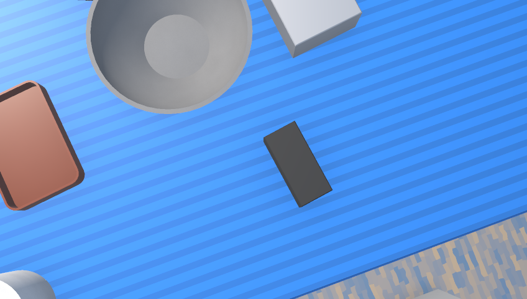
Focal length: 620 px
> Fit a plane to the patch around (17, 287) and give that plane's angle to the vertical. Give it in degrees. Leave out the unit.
0
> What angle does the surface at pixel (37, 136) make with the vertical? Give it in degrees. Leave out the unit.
90
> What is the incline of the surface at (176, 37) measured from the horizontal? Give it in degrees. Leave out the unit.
0
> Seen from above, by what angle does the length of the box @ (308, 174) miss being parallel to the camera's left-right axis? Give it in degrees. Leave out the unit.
62
